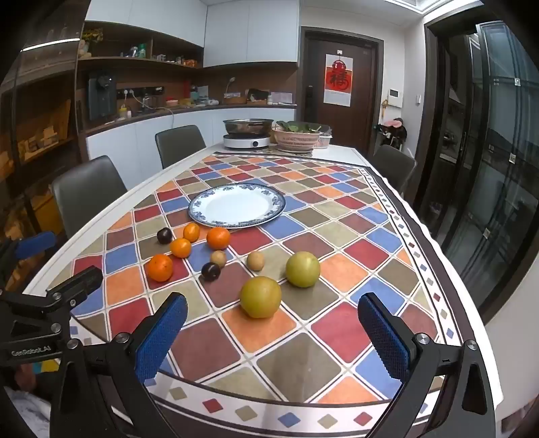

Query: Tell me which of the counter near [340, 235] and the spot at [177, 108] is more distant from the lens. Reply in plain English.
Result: Between the counter near [340, 235] and the spot at [177, 108], the one lying at greater depth is the spot at [177, 108].
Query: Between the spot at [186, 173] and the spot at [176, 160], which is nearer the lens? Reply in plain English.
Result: Depth-wise, of the spot at [176, 160] and the spot at [186, 173], the nearer is the spot at [186, 173].
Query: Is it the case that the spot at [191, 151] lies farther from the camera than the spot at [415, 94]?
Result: No.
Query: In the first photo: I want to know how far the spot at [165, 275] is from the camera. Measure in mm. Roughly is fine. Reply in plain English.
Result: The depth at the spot at [165, 275] is 258 mm.
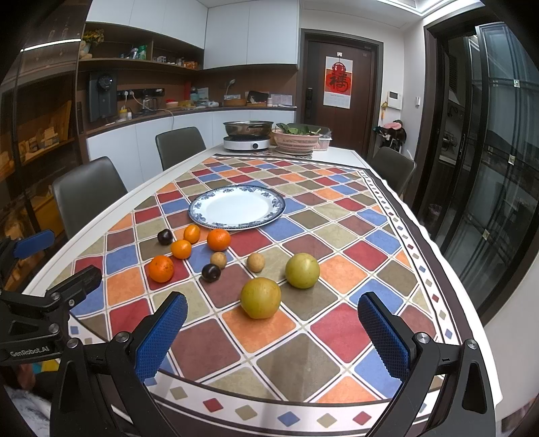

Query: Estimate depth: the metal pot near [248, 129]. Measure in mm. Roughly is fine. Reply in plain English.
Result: Relative to the camera, the metal pot near [248, 129] sits at a depth of 887 mm.
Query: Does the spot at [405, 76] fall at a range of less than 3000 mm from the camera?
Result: Yes.
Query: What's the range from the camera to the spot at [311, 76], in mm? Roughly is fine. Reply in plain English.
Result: The depth at the spot at [311, 76] is 1923 mm.
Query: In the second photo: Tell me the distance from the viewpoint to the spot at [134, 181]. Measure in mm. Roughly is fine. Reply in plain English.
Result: The spot at [134, 181] lies at roughly 1078 mm from the camera.
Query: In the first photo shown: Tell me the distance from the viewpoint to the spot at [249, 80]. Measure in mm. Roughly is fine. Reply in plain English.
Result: Seen from the camera, the spot at [249, 80] lies at a depth of 1881 mm.
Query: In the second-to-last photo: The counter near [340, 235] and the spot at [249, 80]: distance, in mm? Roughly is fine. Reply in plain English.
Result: Going straight from the counter near [340, 235] to the spot at [249, 80] covers 2315 mm.
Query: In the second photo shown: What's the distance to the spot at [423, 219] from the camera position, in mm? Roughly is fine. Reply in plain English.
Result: The distance from the camera to the spot at [423, 219] is 1782 mm.
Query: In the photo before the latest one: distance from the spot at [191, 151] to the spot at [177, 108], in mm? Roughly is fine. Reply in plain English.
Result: The distance separating the spot at [191, 151] and the spot at [177, 108] is roughly 891 mm.
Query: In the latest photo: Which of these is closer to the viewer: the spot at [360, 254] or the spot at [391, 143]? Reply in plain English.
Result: Looking at the spot at [360, 254] and the spot at [391, 143], what sits nearer the lens is the spot at [360, 254].
